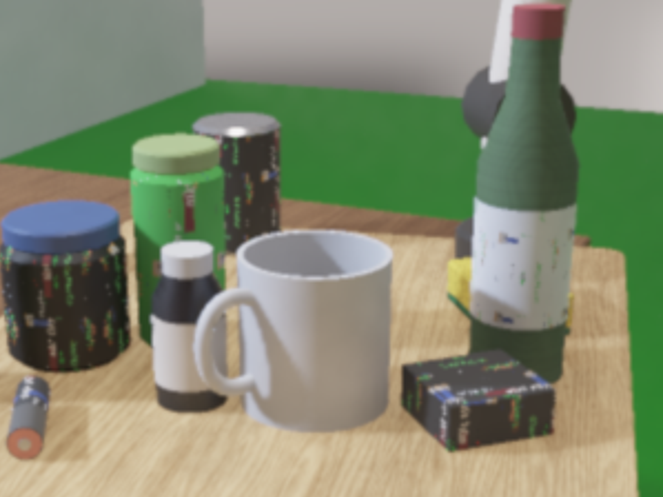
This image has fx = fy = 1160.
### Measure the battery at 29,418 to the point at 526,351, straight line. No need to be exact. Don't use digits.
Three hundred five millimetres.

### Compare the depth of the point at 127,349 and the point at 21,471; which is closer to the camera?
The point at 21,471.

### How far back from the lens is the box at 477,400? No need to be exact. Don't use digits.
Six hundred fifty-two millimetres.

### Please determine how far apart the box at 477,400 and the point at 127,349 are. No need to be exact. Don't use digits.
Two hundred sixty millimetres.

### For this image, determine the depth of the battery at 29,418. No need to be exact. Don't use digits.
Six hundred forty millimetres.

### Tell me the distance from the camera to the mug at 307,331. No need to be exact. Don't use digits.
Six hundred fifty-four millimetres.

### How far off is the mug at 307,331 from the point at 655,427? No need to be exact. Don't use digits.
One thousand seven hundred fifty-two millimetres.

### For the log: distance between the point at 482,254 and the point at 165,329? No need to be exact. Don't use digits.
Two hundred one millimetres.

